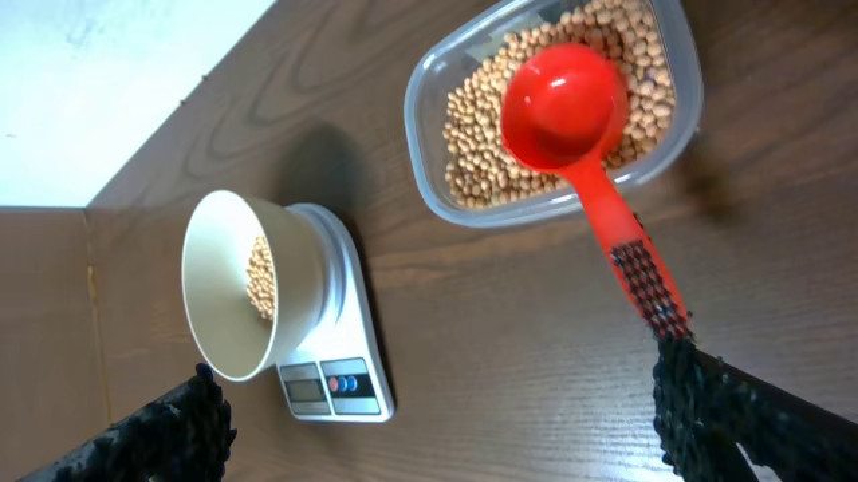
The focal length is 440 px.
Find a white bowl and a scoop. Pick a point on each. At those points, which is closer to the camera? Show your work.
White bowl: at (243, 342), depth ≈ 42.7 cm
Scoop: at (565, 113), depth ≈ 24.0 cm
Comparison: 24.0 < 42.7
Closer to the camera: scoop
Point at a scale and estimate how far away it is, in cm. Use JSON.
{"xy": [331, 370], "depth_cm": 42.3}
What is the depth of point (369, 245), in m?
0.41
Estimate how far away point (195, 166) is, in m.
0.62
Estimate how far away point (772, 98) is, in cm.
22.5
